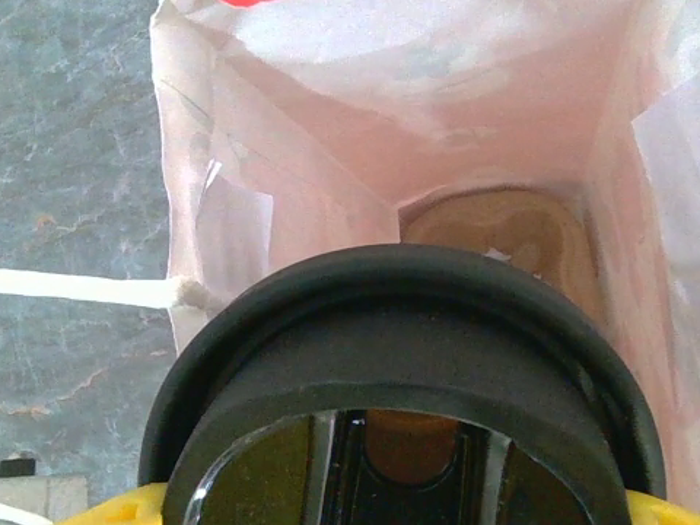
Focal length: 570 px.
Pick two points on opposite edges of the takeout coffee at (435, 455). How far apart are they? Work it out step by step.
Actual span ≈ 8.4 cm
Edge pixels: (142, 455), (661, 455)
Span in pixels = 661 - 142 = 519 px
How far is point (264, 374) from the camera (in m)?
0.077
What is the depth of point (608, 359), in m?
0.087
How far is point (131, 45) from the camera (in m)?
0.439
